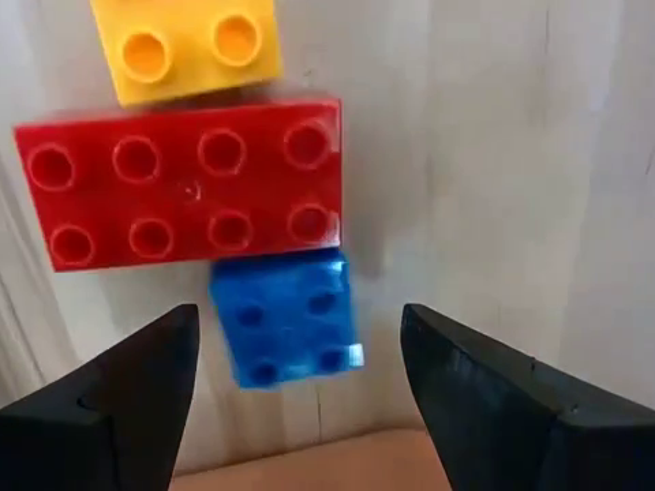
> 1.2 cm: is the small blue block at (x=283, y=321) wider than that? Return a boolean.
True
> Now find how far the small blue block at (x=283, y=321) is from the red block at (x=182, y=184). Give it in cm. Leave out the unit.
3.7
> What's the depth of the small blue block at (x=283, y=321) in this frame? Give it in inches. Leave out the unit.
3.9
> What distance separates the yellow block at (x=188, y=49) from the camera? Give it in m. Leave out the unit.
0.077
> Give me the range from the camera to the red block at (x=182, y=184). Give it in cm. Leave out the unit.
8.5
